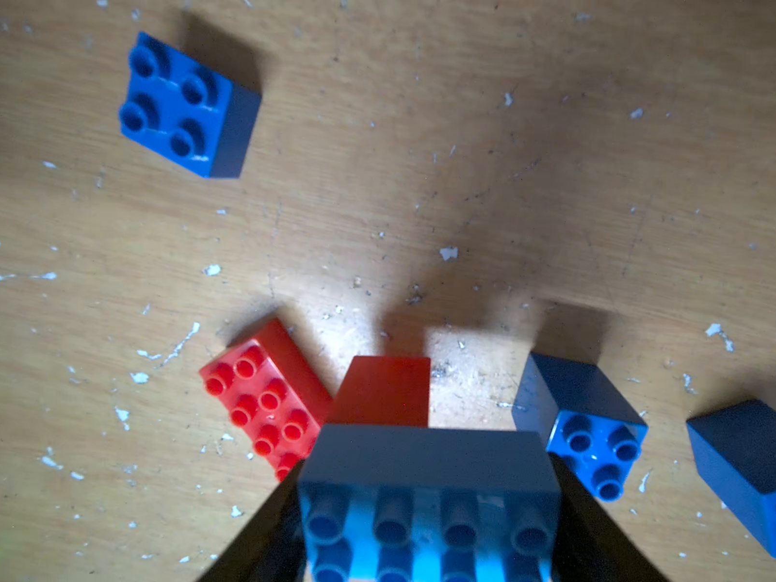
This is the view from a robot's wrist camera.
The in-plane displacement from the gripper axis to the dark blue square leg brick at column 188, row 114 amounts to 7.6 cm to the left and 8.8 cm up.
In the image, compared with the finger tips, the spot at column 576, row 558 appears lower.
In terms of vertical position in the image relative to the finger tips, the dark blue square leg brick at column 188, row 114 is further up.
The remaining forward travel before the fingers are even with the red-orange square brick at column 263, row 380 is 4.3 cm.
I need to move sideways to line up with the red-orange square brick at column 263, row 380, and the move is 6.5 cm to the left.
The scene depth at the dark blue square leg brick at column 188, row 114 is 10.8 cm.
